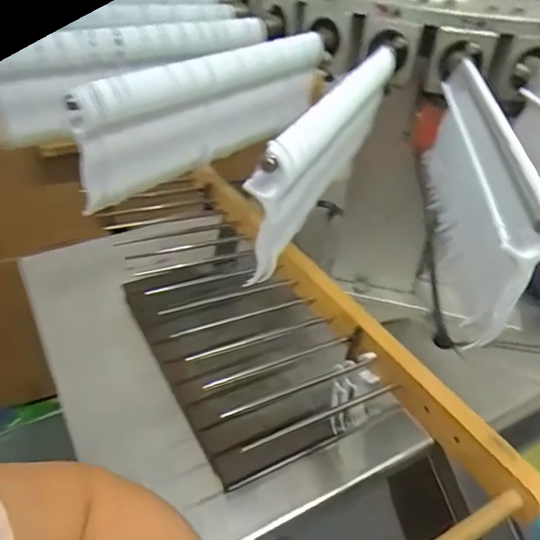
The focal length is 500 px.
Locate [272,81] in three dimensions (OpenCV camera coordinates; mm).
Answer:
(2, -138, 369)

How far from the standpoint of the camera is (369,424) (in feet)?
1.585

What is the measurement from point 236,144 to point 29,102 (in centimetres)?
14.6

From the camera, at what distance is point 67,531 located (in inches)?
10.80

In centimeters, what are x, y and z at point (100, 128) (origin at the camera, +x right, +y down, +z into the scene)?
(-9.3, -7.7, 27.7)

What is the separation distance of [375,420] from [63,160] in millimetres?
994

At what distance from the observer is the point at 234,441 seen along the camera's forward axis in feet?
1.497

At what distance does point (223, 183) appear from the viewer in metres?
0.586

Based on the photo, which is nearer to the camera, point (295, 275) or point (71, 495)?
point (71, 495)

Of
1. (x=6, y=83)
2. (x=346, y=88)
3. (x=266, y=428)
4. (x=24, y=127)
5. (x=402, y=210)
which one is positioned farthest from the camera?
(x=402, y=210)

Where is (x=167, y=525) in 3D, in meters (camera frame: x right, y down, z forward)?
(-0.058, 0.146, 0.286)

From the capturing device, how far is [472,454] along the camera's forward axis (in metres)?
0.333

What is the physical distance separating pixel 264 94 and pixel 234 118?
1.42 inches

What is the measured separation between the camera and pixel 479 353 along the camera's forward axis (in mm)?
569

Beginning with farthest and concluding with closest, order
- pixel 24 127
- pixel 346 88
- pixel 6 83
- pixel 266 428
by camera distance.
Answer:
1. pixel 266 428
2. pixel 24 127
3. pixel 6 83
4. pixel 346 88

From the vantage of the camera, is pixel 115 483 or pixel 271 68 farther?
pixel 271 68

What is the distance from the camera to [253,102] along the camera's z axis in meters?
0.356

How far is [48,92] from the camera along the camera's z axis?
0.334m

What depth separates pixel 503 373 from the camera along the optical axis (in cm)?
56.0

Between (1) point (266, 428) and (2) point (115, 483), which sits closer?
(2) point (115, 483)

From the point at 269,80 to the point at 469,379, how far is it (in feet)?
1.337

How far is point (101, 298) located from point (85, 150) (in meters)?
0.399

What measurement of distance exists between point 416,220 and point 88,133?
40.8 centimetres
